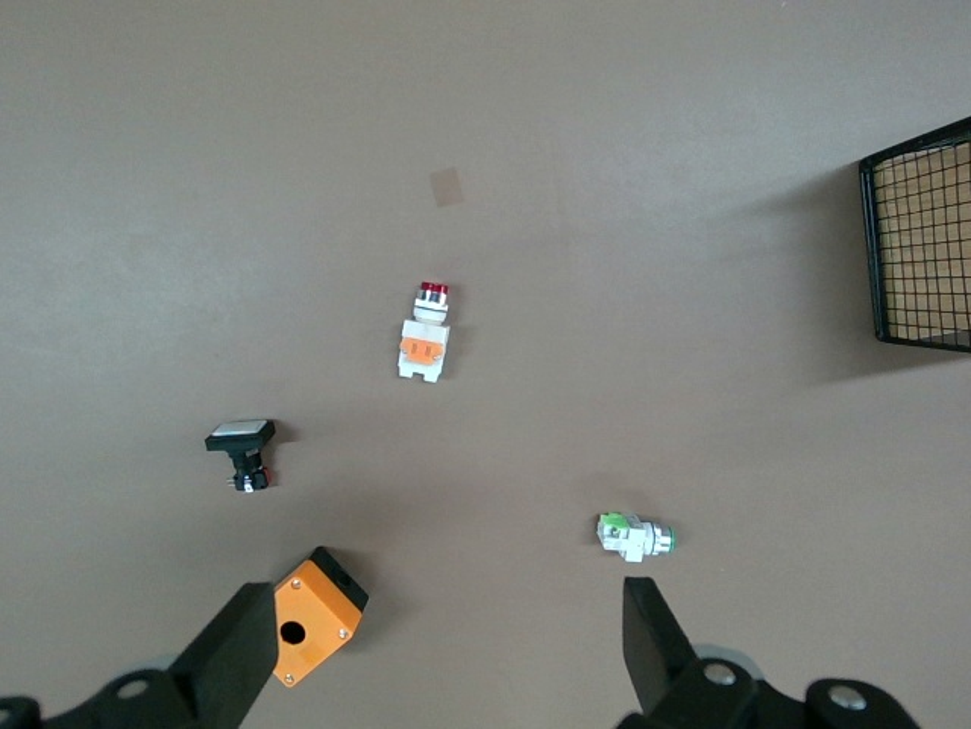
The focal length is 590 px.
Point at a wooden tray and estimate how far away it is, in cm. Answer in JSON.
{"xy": [917, 242], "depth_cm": 48.8}
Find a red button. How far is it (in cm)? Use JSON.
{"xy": [424, 330], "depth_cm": 48.7}
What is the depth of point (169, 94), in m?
0.492
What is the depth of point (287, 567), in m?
0.550
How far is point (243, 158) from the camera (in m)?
0.498
